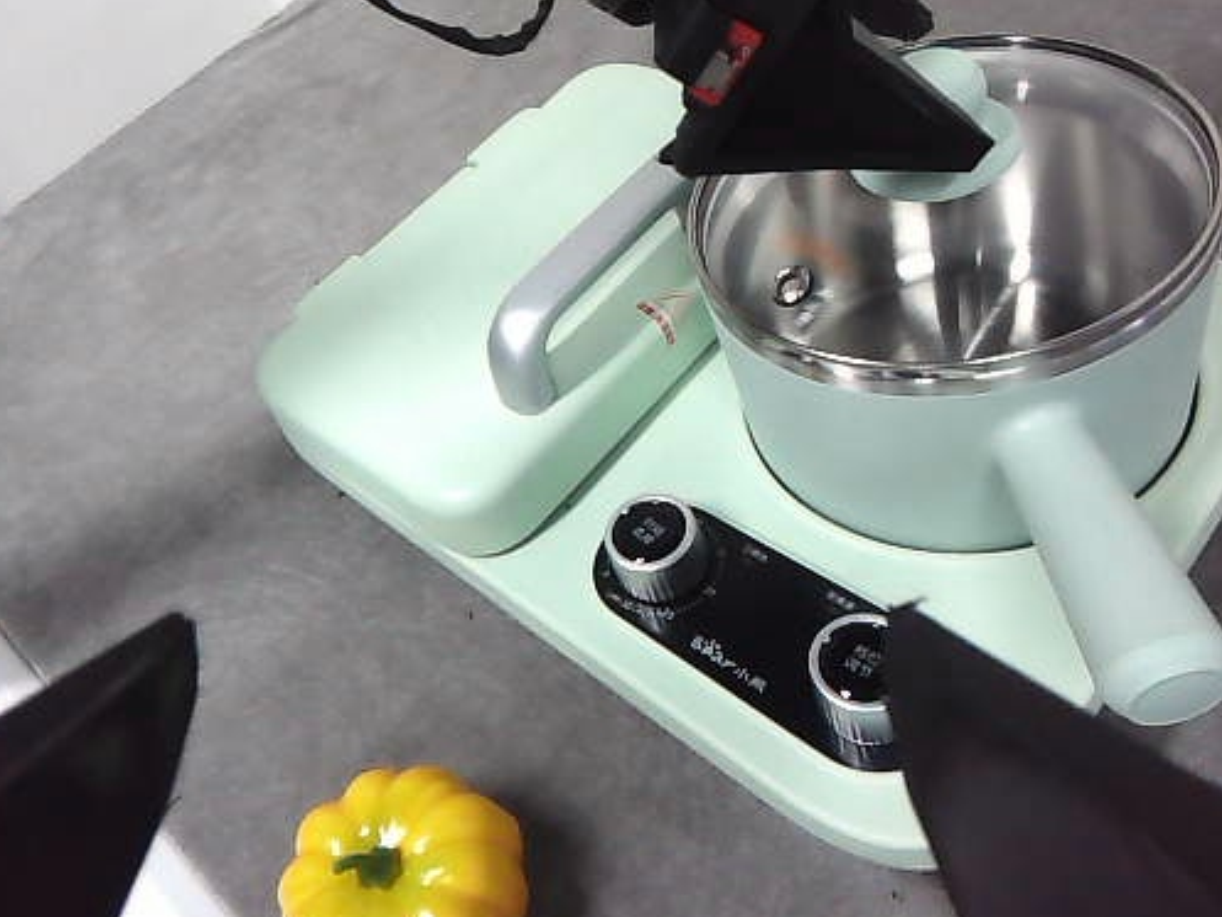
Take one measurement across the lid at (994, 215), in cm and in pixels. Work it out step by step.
Real size ~ 14.8 cm
Edge pixels: (761, 351), (1190, 101)
Size in the image = sqrt((1190 - 761)**2 + (351 - 101)**2) = 497 px
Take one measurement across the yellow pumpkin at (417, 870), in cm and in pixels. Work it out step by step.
Real size ~ 7.9 cm
Edge pixels: (286, 870), (522, 870)
Size in the image = 522 - 286 = 236 px
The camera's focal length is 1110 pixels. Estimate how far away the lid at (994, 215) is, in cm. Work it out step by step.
Depth = focal length * real size / size in the image = 1110 * 14.8 / 497 = 33.1 cm
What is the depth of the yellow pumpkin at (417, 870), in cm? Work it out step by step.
Depth = focal length * real size / size in the image = 1110 * 7.9 / 236 = 37.2 cm
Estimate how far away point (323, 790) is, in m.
0.446
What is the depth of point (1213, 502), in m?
0.351
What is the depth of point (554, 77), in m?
0.754
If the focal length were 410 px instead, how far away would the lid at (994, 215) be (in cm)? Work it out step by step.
Depth = focal length * real size / size in the image = 410 * 14.8 / 497 = 12.2 cm
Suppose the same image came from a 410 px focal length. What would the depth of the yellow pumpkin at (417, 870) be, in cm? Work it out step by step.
Depth = focal length * real size / size in the image = 410 * 7.9 / 236 = 13.7 cm
